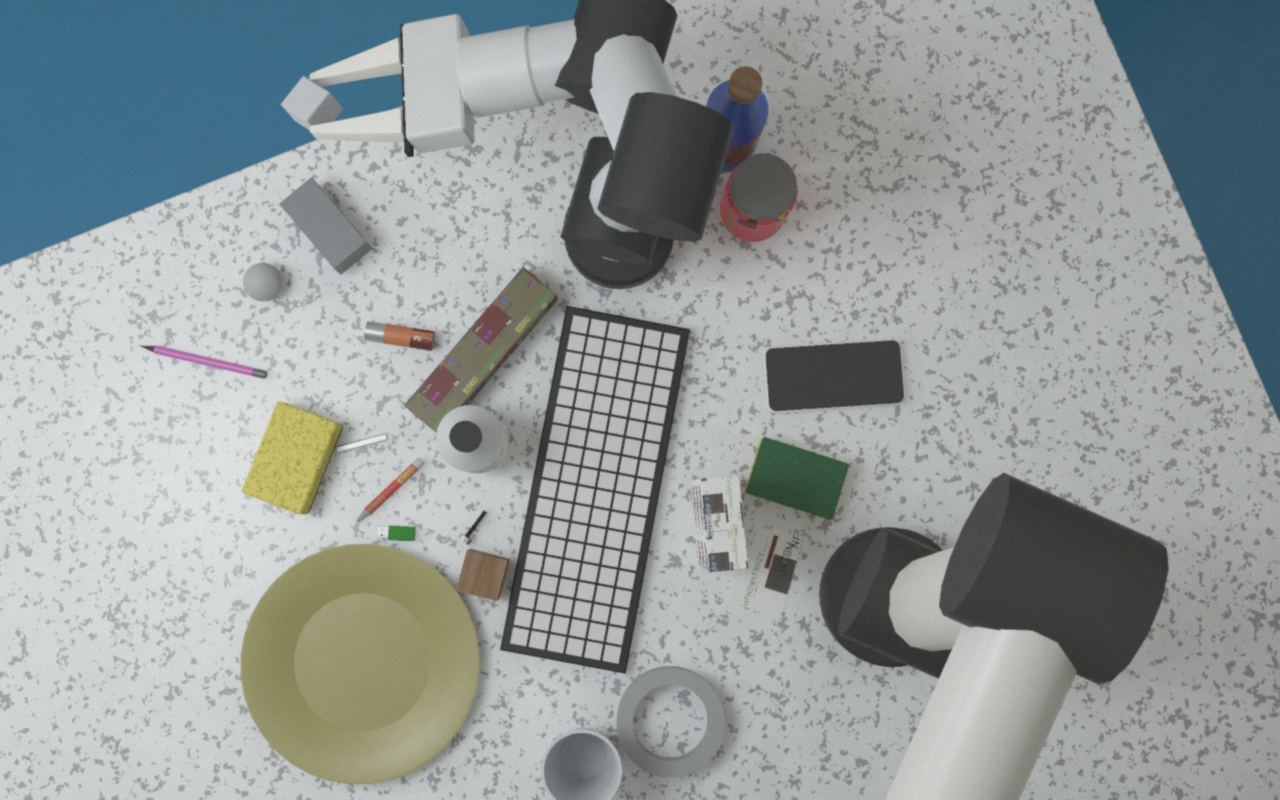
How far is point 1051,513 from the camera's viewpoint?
1.005 meters

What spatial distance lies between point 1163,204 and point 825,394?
411 millimetres

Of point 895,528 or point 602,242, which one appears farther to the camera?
point 895,528

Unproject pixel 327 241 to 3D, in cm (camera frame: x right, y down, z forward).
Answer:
(-31.6, -16.0, 153.1)

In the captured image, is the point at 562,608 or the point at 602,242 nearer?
the point at 602,242

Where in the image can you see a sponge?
(292, 458)

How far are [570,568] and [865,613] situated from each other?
13.16 inches

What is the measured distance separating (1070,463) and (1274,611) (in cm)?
25.8

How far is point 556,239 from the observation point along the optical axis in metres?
1.577

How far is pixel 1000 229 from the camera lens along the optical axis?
158.6cm

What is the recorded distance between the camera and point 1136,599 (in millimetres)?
988

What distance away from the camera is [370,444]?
1.554 m

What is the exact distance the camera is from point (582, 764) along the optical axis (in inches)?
60.49

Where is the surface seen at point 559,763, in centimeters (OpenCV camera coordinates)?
(-8.1, 36.7, 153.1)

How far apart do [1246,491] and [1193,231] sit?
0.907ft

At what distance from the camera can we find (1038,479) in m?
1.569

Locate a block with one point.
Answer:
(483, 574)

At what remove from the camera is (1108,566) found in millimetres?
992
